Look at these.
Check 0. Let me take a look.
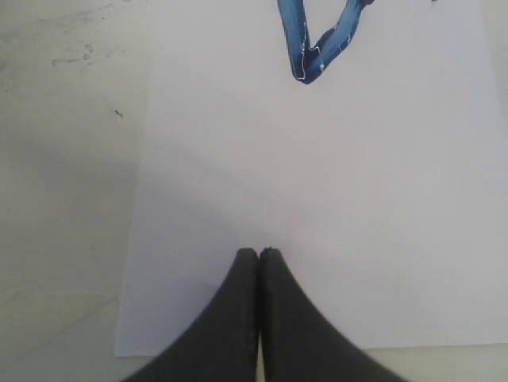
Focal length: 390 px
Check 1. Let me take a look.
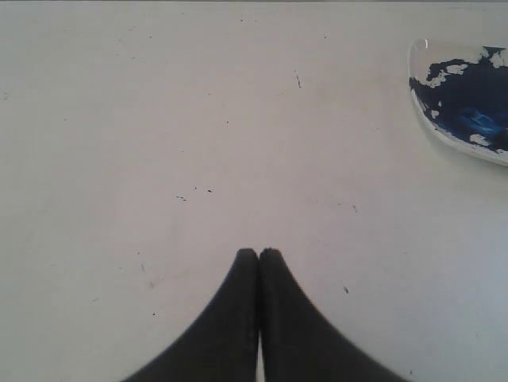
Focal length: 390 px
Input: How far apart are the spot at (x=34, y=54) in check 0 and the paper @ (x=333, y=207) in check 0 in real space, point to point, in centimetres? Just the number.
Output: 11.6
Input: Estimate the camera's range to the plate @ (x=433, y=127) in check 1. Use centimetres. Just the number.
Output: 39.1
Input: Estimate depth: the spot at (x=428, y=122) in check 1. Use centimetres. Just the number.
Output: 39.6
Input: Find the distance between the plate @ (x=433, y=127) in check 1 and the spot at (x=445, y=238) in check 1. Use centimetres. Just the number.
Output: 13.0
